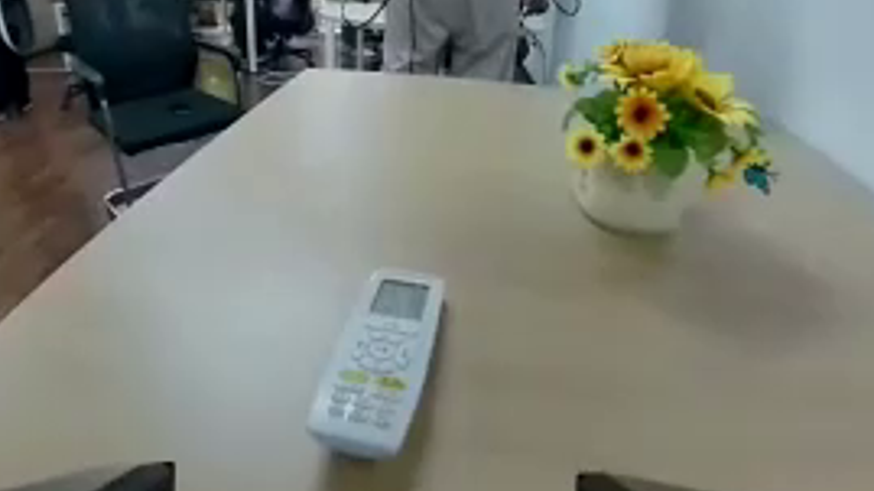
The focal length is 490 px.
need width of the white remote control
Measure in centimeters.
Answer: 5.3 centimeters
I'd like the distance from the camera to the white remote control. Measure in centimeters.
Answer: 25.9 centimeters
